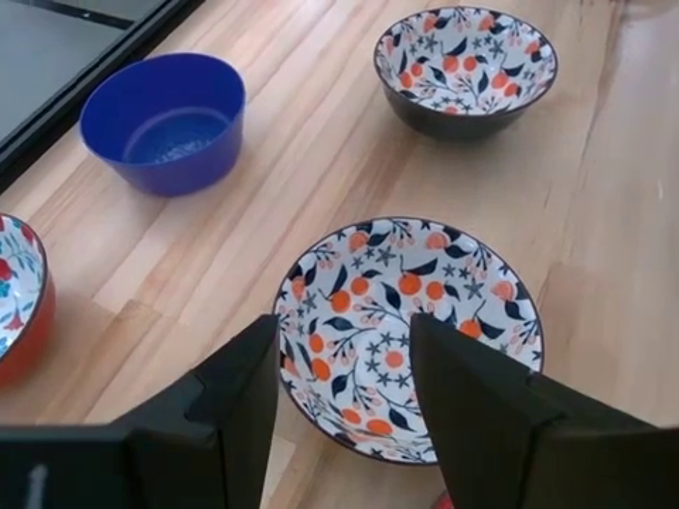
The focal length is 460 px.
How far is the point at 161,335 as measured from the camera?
27.0 centimetres

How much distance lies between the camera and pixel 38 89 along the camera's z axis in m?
1.79

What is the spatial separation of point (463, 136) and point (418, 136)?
0.136ft

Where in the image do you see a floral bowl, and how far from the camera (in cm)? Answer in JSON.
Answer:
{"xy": [367, 340], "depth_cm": 25.5}

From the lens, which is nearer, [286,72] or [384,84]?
[384,84]

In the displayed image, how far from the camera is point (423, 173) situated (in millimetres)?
334

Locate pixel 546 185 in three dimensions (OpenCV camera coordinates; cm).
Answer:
(14.1, -4.7, 32.4)

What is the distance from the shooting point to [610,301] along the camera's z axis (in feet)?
0.91

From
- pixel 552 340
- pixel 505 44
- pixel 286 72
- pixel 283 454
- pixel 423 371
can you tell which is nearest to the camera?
pixel 423 371

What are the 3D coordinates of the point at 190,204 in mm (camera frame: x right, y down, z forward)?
(-108, -36, 324)

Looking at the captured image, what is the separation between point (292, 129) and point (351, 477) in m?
0.25

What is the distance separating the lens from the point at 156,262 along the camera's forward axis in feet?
0.98

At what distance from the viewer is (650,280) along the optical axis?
11.14 inches

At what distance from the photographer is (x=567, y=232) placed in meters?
0.30

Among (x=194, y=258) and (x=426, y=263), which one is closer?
(x=426, y=263)

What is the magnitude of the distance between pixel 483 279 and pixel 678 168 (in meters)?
0.20

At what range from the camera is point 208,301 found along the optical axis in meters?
0.28

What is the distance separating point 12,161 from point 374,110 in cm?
29.0
